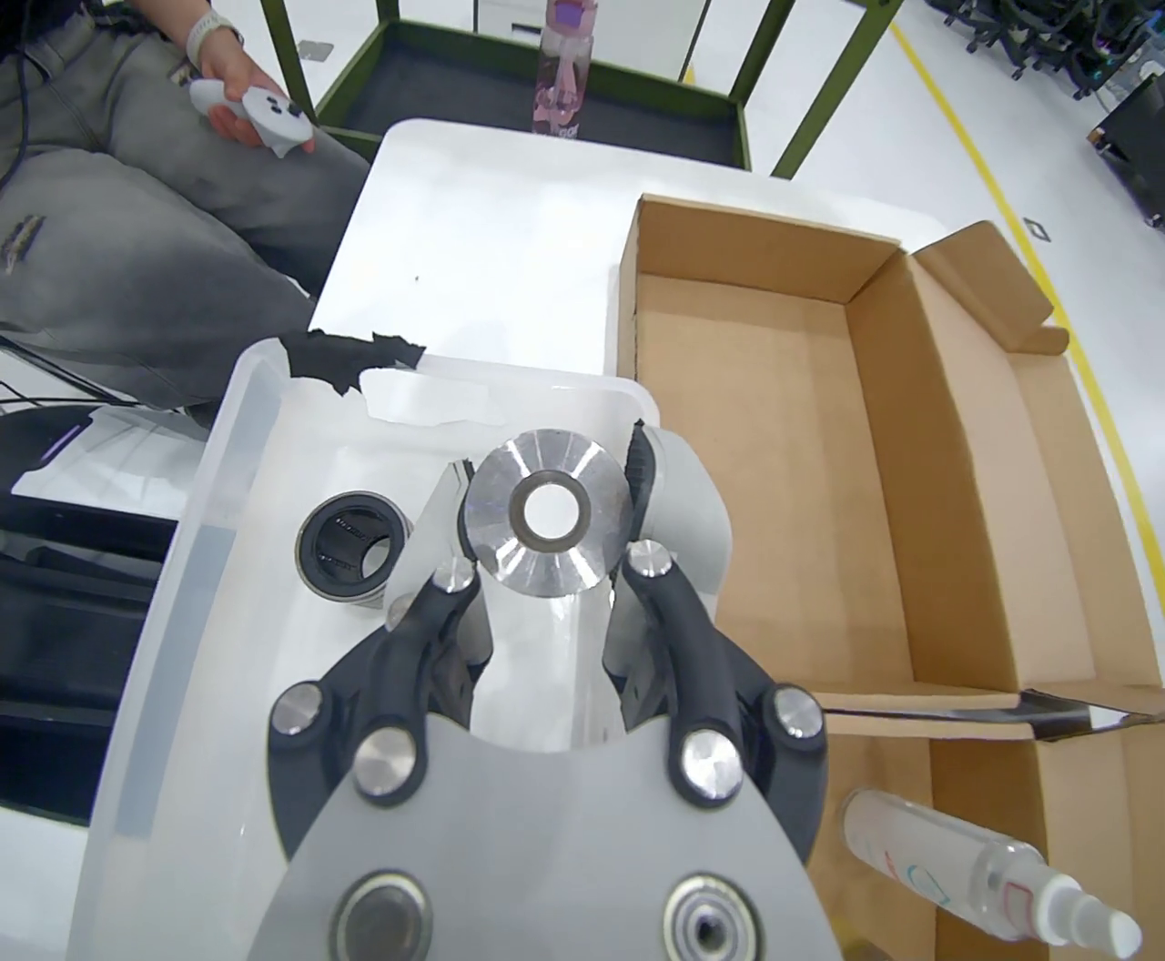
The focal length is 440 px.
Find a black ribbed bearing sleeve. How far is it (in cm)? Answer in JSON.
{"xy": [352, 545], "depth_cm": 23.8}
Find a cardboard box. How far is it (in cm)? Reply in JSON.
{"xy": [773, 475], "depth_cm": 30.4}
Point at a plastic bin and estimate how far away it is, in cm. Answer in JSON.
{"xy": [227, 409], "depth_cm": 18.6}
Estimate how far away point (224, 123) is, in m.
0.428
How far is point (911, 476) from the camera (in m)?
0.286
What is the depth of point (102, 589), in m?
0.482
